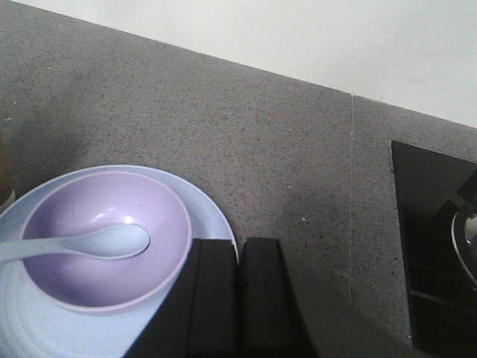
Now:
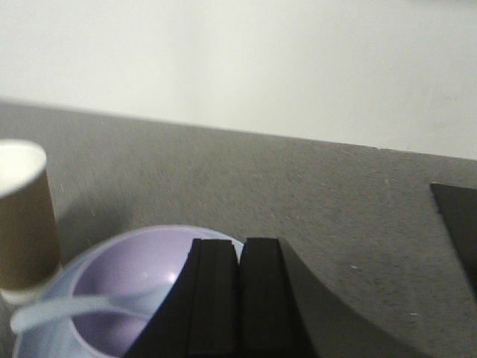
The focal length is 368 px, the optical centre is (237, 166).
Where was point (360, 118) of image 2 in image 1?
[339, 62]
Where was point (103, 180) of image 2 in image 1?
[62, 98]
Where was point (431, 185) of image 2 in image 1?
[392, 142]
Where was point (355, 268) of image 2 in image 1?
[305, 220]
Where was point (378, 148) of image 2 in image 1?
[352, 95]
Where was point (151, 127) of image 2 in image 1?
[117, 39]
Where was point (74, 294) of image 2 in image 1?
[26, 233]
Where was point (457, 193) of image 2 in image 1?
[415, 153]
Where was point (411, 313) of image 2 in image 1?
[346, 268]
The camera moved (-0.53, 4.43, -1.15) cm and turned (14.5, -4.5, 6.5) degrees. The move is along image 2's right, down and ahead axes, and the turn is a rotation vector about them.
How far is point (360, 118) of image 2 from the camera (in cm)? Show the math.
Same point in image 1: (339, 62)
Lens distortion: small
Without the rotation = (339, 62) rotated by (-14.5, 4.5, -6.5) degrees = (359, 144)
Parallax in y = 144 - 118 = 26 px
Pixels from centre = 144 - 166 = -22 px
Depth = (focal length * move down - pixels from centre * move ahead) / parallax = (368 * 4.43 - (-22) * (-1.15)) / 26 = (1630.24 - 25.3) / 26 = 1604.94 / 26 = 61.7 cm
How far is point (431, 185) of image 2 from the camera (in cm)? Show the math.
Same point in image 1: (392, 142)
Lens distortion: small
Without the rotation = (392, 142) rotated by (-14.5, 4.5, -6.5) degrees = (431, 217)
Parallax in y = 217 - 185 = 32 px
Pixels from centre = 217 - 166 = 51 px
Depth = (focal length * move down - pixels from centre * move ahead) / parallax = (368 * 4.43 - 51 * (-1.15)) / 32 = (1630.24 - (-58.65)) / 32 = 1688.89 / 32 = 52.8 cm
